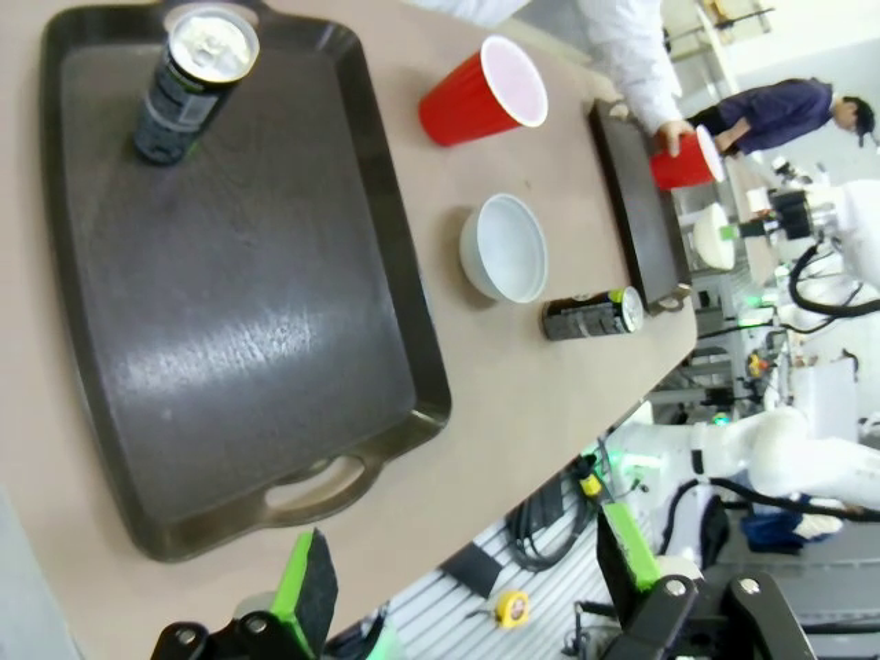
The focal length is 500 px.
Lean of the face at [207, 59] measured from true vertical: 87 degrees
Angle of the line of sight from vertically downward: 45 degrees
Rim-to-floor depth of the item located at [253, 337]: 0.02 meters
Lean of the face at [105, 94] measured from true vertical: 89 degrees
